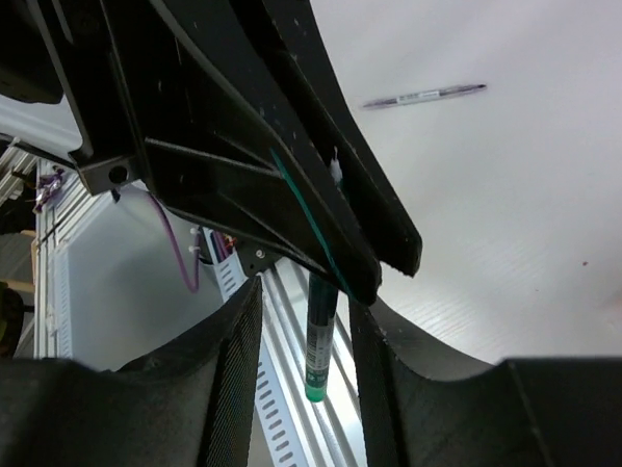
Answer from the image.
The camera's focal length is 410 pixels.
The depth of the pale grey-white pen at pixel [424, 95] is 17.5 inches.
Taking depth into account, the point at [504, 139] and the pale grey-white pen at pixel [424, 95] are 4.3 inches apart.
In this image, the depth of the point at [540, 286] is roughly 12.8 inches.
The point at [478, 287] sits 13.8 inches from the camera.
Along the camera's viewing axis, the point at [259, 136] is 3.9 inches out.
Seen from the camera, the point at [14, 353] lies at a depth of 49.6 inches.
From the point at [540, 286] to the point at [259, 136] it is 12.1 inches.
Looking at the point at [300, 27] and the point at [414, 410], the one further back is the point at [300, 27].
